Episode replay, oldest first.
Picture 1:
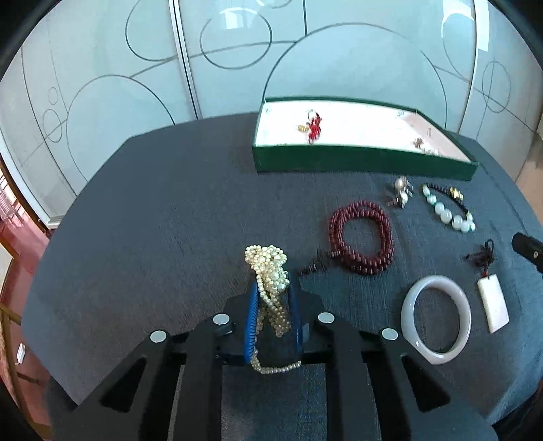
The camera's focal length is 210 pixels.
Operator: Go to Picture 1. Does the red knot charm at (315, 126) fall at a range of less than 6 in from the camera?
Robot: No
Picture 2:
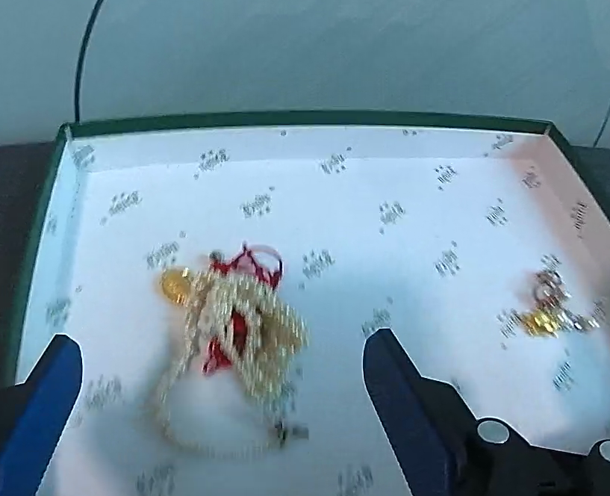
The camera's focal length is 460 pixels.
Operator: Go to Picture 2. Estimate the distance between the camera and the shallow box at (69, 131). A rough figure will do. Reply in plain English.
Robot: That's 9 in.
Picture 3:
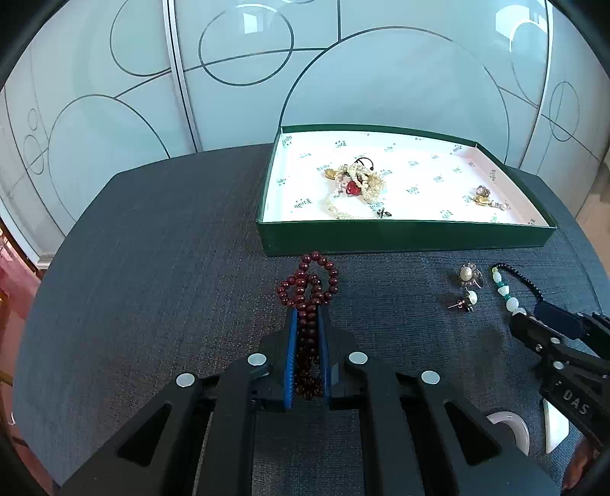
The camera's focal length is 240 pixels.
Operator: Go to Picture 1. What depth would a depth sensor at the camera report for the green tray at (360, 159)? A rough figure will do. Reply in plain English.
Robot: 8 in or so.
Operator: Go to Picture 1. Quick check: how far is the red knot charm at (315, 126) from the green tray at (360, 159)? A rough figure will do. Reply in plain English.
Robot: About 4 in.
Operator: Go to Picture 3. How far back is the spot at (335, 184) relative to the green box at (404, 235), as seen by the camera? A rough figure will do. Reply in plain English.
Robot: My estimate is 3 in.
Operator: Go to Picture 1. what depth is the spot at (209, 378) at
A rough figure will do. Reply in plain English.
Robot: That's 2 in.
